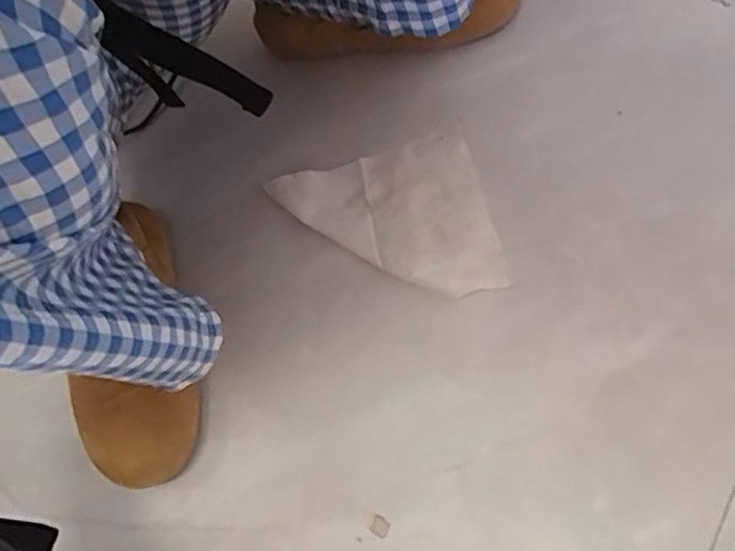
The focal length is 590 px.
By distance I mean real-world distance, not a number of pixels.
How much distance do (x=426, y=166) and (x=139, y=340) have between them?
25.2 cm

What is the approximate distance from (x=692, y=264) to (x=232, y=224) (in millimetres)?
354

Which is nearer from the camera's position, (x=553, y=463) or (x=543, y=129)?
(x=553, y=463)

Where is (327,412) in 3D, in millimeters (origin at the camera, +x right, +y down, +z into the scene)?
(-28, 97, 429)

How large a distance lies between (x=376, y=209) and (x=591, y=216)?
0.520 ft

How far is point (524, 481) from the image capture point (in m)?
0.367

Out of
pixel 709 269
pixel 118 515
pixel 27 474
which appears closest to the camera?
pixel 709 269

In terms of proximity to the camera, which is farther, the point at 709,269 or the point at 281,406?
the point at 281,406

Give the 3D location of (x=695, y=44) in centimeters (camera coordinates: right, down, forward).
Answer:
(23.2, -16.3, 40.4)

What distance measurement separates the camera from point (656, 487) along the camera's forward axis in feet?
1.111

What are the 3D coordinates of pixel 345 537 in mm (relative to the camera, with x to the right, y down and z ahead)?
(-13, 168, 391)

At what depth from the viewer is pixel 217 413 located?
18.06 inches

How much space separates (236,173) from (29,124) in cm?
35.1

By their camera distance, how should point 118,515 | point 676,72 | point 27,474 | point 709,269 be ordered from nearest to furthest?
point 709,269, point 676,72, point 118,515, point 27,474

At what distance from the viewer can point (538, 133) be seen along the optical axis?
0.441 metres

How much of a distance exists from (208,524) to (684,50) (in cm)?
47.6

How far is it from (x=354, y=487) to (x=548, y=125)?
295 millimetres

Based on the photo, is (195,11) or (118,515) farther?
(118,515)

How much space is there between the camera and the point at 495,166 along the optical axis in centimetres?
44.6

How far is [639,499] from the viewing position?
13.36 inches

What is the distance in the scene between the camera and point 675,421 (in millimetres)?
347

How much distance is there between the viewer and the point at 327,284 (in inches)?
18.11

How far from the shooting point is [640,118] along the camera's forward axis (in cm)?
40.2
